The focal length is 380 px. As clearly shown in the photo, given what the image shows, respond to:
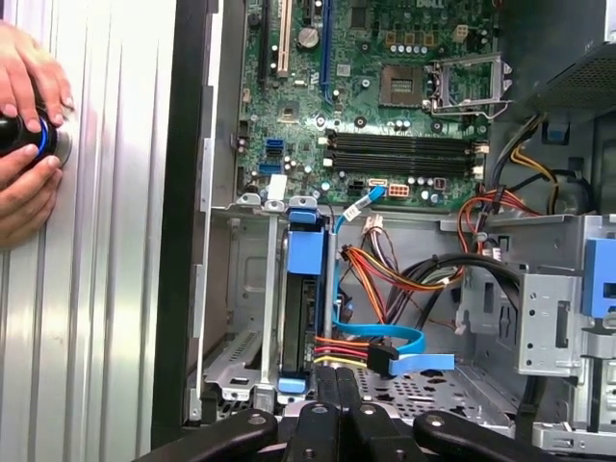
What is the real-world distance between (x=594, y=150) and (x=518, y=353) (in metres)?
0.26

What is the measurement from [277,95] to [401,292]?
0.22m

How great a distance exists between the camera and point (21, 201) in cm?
36.8

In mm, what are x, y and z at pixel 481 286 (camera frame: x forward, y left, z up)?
(327, -150, -43)

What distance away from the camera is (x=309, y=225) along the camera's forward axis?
0.24 meters

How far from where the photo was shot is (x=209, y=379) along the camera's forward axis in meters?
0.24

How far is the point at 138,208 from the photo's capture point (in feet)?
1.32

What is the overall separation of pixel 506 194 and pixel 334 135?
0.16m

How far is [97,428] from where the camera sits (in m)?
0.41

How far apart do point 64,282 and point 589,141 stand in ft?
1.84

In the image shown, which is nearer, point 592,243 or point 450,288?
point 592,243

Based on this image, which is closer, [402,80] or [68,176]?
[402,80]

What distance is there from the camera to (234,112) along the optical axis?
1.196ft

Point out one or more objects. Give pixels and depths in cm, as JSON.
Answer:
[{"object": "disk", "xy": [306, 319], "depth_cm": 24.1}, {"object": "tabletop", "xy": [97, 290], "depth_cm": 40.4}]

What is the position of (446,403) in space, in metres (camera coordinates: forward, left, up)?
(0.276, -0.101, -0.122)

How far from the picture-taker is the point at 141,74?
15.84 inches

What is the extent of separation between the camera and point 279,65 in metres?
0.36

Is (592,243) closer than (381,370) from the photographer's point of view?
No
